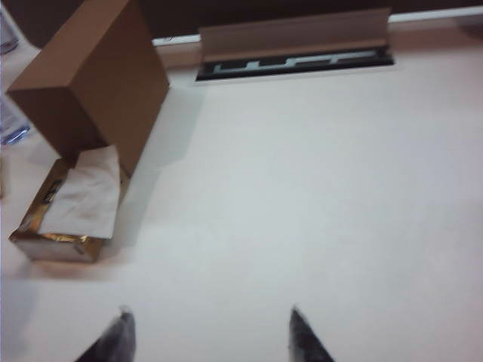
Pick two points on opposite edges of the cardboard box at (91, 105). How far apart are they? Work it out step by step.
True size ~ 24.2 cm
Edges: (55, 148), (150, 38)
Size in pixels = sqrt((150 - 55)**2 + (148 - 38)**2) = 145 px
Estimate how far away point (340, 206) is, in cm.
45.4
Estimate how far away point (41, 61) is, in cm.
45.3
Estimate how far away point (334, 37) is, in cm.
68.3
